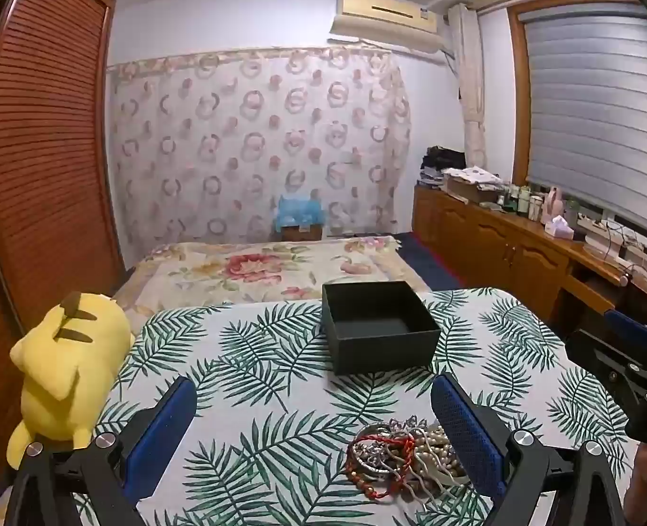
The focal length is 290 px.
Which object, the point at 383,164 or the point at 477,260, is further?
the point at 383,164

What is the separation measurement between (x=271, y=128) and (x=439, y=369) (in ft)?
6.681

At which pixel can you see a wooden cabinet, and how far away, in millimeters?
(504,243), 1420 millimeters

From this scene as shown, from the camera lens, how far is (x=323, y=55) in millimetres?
1798

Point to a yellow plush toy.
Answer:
[66, 367]

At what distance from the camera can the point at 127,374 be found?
297 mm

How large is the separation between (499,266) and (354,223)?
1.193 metres

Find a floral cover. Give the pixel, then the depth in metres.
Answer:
[268, 269], 1.257 metres

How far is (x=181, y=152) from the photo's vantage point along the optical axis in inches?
72.42

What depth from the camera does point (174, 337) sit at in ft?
1.231

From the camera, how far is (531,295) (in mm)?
1223

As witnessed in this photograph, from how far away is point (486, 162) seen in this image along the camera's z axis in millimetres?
1945

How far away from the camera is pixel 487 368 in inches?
12.89

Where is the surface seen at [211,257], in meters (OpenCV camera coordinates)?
(-0.540, -0.033, 1.340)

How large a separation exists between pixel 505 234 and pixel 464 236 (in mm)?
374

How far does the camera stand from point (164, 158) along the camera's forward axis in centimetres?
181.8

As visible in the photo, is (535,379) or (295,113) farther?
(295,113)

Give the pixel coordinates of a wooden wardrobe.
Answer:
[30, 162]

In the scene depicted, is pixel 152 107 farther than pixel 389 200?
No

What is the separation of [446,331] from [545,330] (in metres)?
0.208

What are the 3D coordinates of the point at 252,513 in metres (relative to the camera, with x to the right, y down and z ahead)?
(-0.057, 0.199, 0.166)
